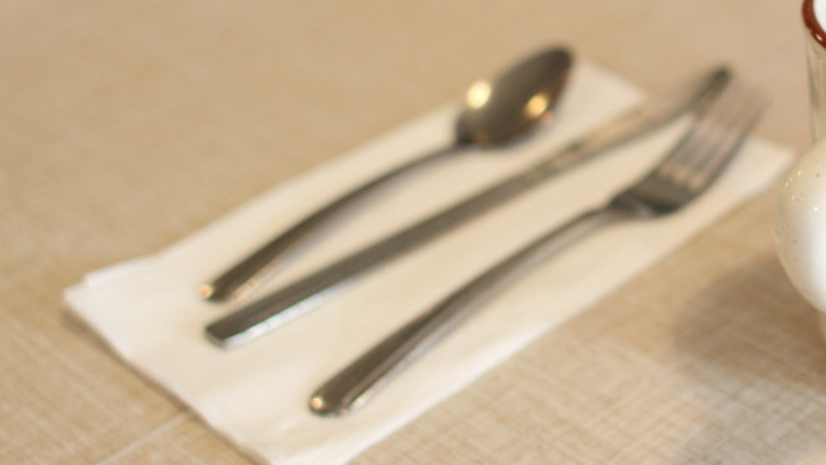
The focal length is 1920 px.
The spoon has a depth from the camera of 558 mm.
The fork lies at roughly 524 mm from the camera.
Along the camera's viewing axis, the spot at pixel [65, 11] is 650 mm out.
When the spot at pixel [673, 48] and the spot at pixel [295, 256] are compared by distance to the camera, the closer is the spot at pixel [295, 256].
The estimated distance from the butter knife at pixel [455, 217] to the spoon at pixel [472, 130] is 43 mm.
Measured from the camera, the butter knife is 521 mm away.
